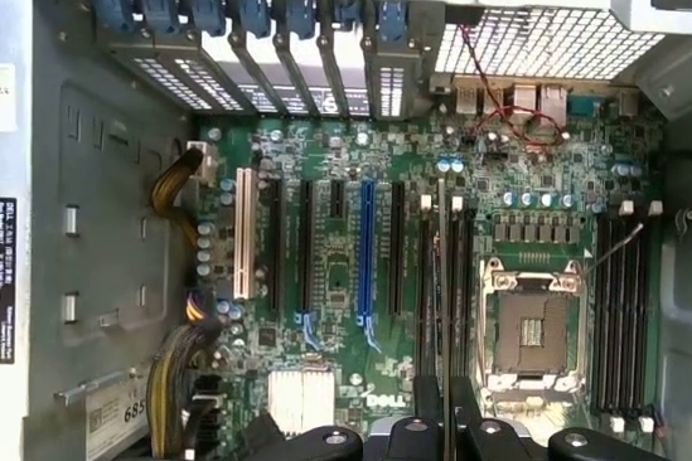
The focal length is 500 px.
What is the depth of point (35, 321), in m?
0.193
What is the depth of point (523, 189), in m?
0.344
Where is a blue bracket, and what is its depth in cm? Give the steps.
Pixel: (114, 4)
Edge pixels: (96, 13), (132, 7)
Size in pixels = sqrt((132 - 96)^2 + (13 - 7)^2) = 36 px
Actual size ≈ 1.6 cm
Distance = focal length * actual size / size in pixels = 500 * 1.6 / 36 = 22.2 cm
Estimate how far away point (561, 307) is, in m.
0.346
